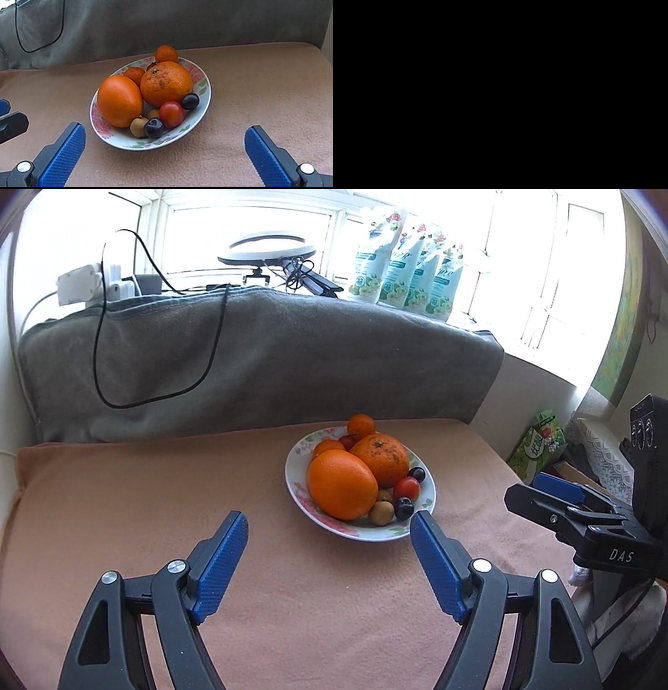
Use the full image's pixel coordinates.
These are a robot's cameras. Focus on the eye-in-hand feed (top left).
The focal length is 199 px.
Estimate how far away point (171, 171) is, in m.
0.213
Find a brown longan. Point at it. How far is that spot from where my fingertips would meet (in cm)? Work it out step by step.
Where the fingertips would meet: pixel (165, 124), depth ≈ 12.9 cm
Brown longan: pixel (139, 126), depth ≈ 23.8 cm
Ahead = object depth - fingertip depth = 23.8 - 12.9 = 10.9 cm
Right of the fingertips ≈ -3.2 cm
Down from the fingertips ≈ 3.4 cm
Straight-line distance = sqrt(ahead^2 + right^2 + down^2) = sqrt(10.9^2 + (-3.2)^2 + 3.4^2) = 11.9 cm
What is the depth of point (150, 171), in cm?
21.9
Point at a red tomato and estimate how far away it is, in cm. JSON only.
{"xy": [171, 114], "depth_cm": 23.5}
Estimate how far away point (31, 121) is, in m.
0.331
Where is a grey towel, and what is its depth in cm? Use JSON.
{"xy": [179, 2], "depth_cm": 30.7}
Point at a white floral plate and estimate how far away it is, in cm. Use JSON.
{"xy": [202, 104], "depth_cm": 25.1}
